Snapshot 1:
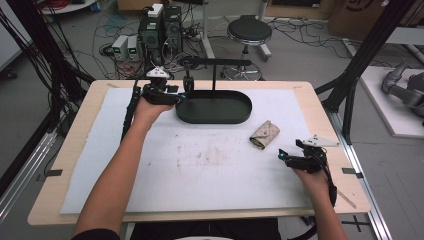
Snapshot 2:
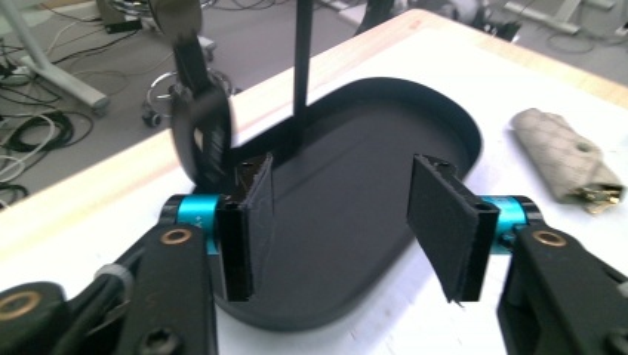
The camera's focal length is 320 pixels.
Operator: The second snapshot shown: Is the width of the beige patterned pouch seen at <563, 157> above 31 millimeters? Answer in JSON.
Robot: {"value": true}
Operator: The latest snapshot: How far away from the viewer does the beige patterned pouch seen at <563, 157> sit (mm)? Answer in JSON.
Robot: {"value_mm": 297}
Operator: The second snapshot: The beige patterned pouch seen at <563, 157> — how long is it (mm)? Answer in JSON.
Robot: {"value_mm": 117}
